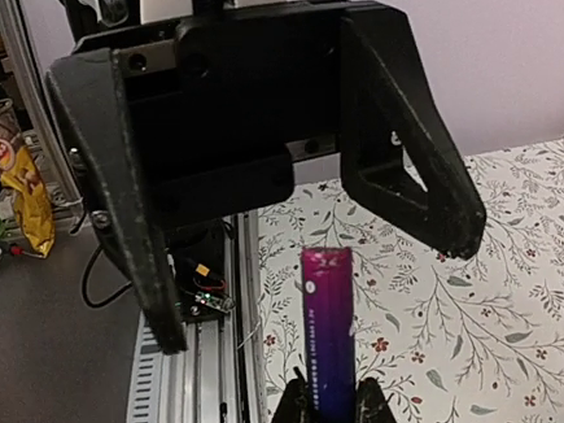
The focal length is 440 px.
Question: Can you tell how far point <228, 35> is from the camera?
[a] 12 cm
[b] 41 cm
[c] 23 cm
[d] 75 cm
Answer: [a] 12 cm

Question: Can you tell how far point <91, 13> is from the camera?
[a] 42 cm
[b] 71 cm
Answer: [a] 42 cm

Question: Can you tell how far point <344, 421> is from the camera?
[a] 8 cm
[b] 39 cm
[c] 83 cm
[d] 18 cm
Answer: [a] 8 cm

